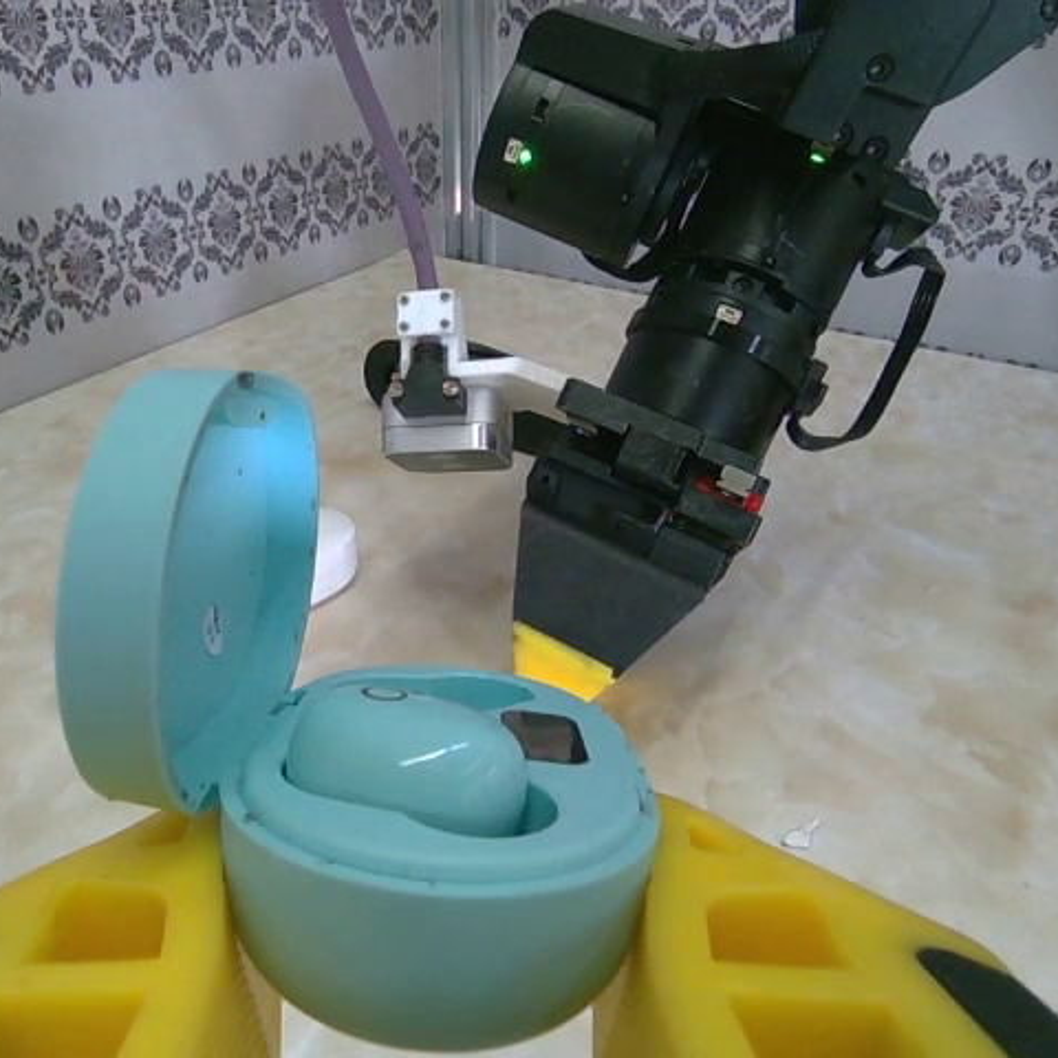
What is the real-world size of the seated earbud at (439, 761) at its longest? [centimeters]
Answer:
2.1 centimeters.
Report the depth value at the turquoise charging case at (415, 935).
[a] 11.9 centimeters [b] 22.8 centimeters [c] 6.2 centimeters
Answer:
c
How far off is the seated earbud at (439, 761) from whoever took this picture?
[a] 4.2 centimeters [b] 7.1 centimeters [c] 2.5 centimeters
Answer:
b
